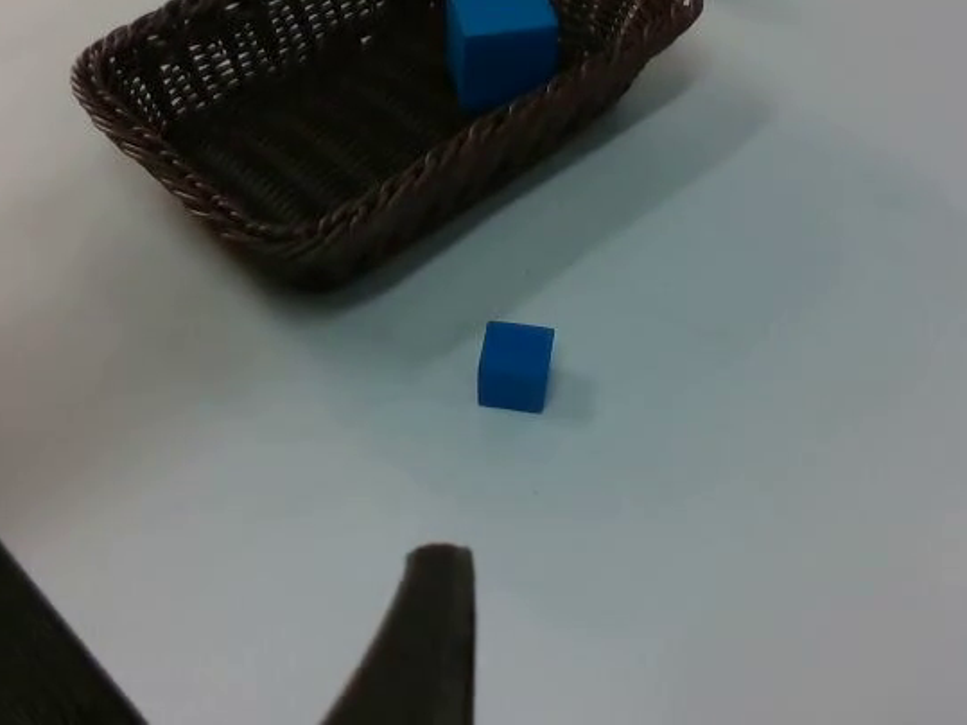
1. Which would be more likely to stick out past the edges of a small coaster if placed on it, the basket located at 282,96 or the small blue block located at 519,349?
the basket
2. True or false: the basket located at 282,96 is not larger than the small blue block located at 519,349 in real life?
false
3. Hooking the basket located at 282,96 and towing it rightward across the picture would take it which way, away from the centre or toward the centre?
toward the centre
